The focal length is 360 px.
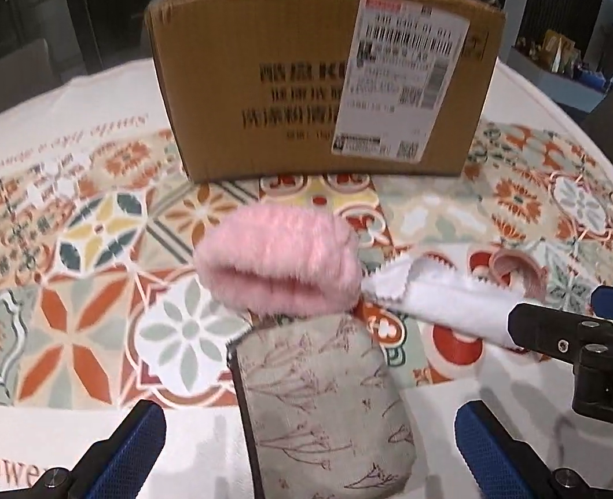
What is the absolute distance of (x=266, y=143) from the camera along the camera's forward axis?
253 mm

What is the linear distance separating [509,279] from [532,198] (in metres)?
0.112

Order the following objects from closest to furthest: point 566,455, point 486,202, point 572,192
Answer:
point 566,455 < point 486,202 < point 572,192

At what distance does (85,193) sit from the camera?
28.6 cm

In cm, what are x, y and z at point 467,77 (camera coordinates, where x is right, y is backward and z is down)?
(11.1, -21.2, -12.5)

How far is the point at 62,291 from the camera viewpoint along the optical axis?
8.56 inches

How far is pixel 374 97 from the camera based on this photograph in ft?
0.746

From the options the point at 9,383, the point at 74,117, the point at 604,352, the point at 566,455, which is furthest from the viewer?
the point at 74,117

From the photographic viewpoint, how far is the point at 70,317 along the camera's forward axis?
8.01 inches

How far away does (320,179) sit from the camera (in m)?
0.282

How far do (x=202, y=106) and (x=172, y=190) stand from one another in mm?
84

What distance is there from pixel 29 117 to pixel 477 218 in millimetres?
667

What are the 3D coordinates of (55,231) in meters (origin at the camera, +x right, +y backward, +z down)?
(-0.220, -0.257, -0.024)

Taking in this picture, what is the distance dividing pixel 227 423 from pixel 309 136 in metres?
0.196

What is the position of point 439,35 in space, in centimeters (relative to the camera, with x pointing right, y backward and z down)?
(8.3, -18.9, -14.2)

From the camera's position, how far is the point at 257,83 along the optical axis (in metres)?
0.215

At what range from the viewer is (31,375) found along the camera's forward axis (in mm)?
175

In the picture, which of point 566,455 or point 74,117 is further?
point 74,117

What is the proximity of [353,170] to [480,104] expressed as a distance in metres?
0.116

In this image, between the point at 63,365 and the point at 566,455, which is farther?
the point at 63,365

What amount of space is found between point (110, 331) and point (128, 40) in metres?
3.486

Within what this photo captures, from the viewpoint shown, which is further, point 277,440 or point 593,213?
point 593,213

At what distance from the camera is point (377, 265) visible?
22.7 cm
